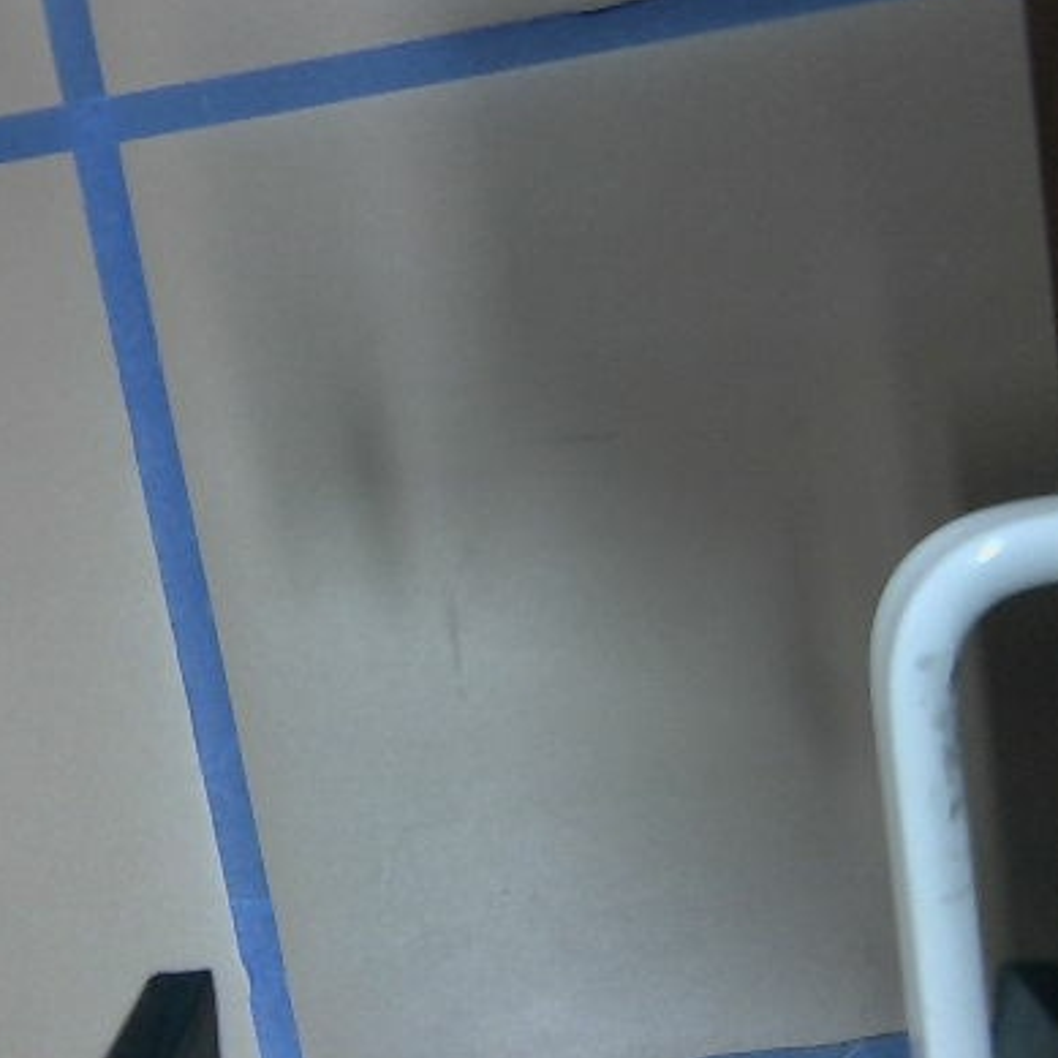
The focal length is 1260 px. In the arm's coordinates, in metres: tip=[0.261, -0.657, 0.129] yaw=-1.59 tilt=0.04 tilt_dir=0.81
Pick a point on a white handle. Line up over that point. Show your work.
White handle: at (999, 550)
Where the gripper would land: (573, 741)
Gap right in the image ≈ 0.044 m
Gap up in the image ≈ 0.057 m
Image right, in the arm's axes = (cos(yaw), sin(yaw)) = (cos(-1.59), sin(-1.59)) = (-0.019, -1.000)
Image up, in the arm's axes = (-sin(yaw), cos(yaw)) = (1.000, -0.019)
Move = gap right × image right + gap up × image up = 0.044 × (-0.019, -1.000) + 0.057 × (1.000, -0.019) = (0.056, -0.045) m
Target = tip + move = (0.261, -0.657) + (0.056, -0.045) = (0.317, -0.702) m
Distance to move = √(0.056² + (-0.045)²) = 0.072 m
Lined up already (within 0.02 m)? 0.072 ≥ 0.02, so no
